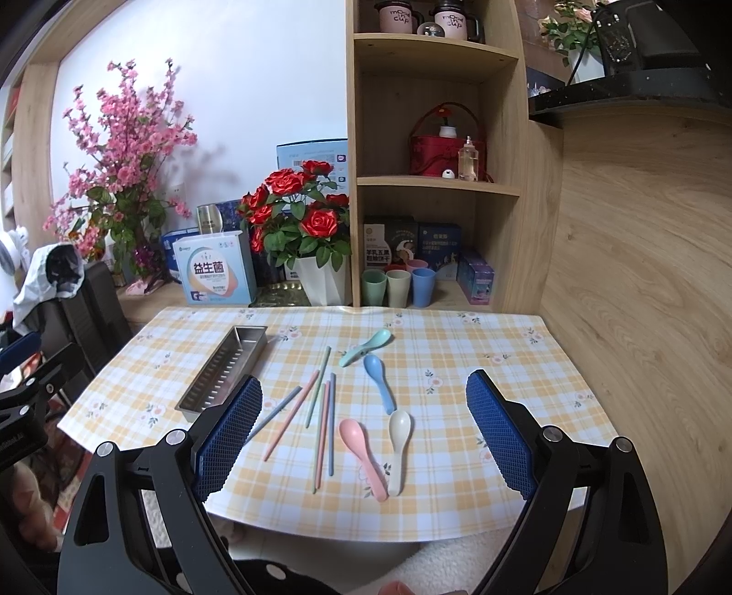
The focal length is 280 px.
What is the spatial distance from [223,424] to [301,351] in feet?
1.830

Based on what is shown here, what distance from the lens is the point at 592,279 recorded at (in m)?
0.478

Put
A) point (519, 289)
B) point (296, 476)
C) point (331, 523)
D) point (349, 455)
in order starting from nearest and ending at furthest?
point (331, 523), point (296, 476), point (349, 455), point (519, 289)

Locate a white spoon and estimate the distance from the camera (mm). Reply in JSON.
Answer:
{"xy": [398, 446], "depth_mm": 393}

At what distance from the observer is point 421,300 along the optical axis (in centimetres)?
83.2

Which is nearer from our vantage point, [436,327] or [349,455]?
[349,455]

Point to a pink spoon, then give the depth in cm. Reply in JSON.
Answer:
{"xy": [362, 451], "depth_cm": 38.2}

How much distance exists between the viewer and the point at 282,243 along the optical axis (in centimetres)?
61.2

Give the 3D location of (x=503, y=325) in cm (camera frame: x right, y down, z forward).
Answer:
(38.5, 5.7, 69.5)

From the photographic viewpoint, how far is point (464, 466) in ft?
1.167

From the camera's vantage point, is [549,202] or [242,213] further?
[242,213]

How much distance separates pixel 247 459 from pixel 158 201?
1.122 meters

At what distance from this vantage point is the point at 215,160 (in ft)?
3.064

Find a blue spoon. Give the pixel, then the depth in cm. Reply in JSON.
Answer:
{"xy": [380, 378], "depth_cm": 52.5}

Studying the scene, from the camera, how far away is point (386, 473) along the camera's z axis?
0.359 meters

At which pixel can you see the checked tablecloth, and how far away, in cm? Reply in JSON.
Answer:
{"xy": [479, 362], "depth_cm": 57.2}

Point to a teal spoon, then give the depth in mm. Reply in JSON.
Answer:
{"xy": [366, 348], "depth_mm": 610}

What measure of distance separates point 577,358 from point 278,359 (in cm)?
70.7

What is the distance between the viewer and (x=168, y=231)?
1.076 metres

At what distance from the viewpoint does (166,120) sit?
0.819 meters

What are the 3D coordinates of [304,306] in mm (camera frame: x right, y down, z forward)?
(-160, 8, 796)

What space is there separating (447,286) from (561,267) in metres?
0.427
